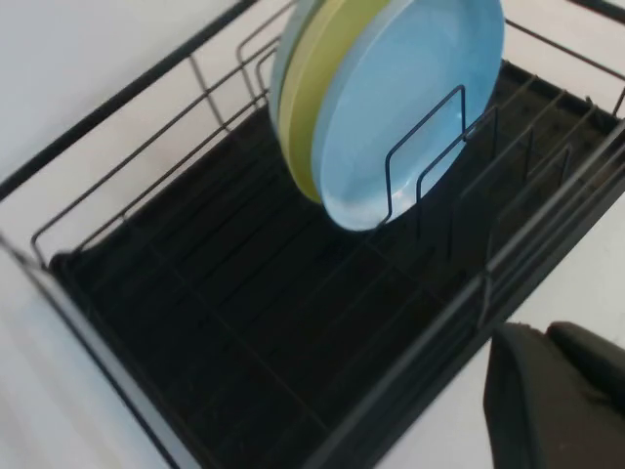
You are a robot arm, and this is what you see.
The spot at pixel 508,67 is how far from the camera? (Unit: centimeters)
The depth is 52.4 cm.
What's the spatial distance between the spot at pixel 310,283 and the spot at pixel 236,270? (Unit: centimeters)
They're about 6.2 cm apart.
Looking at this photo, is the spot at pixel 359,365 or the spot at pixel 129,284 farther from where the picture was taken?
The spot at pixel 129,284 is further.
